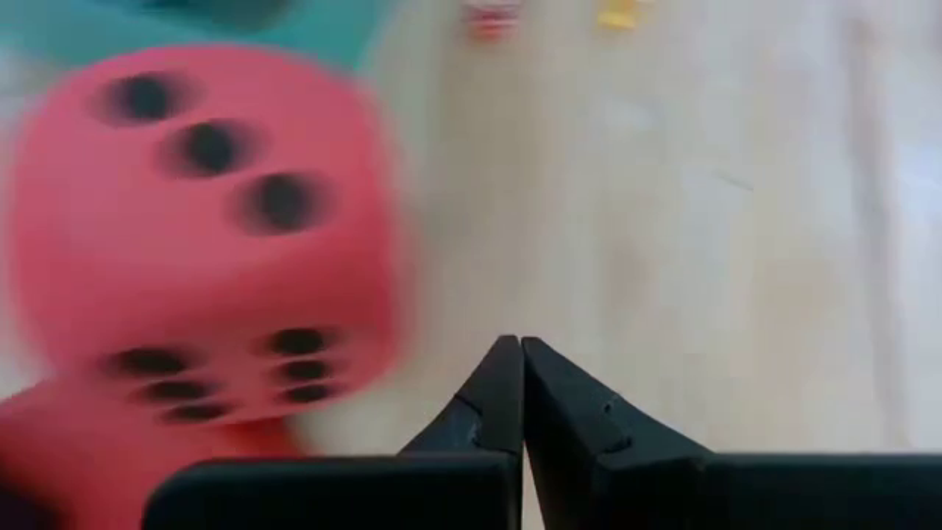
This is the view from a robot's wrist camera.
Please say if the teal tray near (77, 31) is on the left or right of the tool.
Left
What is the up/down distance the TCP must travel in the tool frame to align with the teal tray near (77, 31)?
Up by 3.1 inches
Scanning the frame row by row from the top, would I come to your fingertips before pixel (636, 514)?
Yes
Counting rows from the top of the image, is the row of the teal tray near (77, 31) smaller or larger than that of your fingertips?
Smaller
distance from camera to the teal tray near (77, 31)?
7.2 inches
